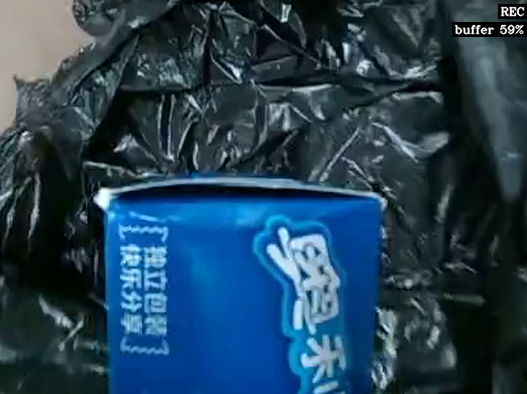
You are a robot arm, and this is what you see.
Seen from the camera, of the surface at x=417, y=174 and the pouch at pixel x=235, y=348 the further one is the surface at x=417, y=174.
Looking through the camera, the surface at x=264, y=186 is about 8.6 cm away.
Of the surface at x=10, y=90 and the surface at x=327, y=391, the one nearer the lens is the surface at x=327, y=391.
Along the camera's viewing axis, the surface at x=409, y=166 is 25.4 cm out.
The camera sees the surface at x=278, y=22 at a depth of 26.0 cm.
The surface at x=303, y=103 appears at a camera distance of 26.9 cm.
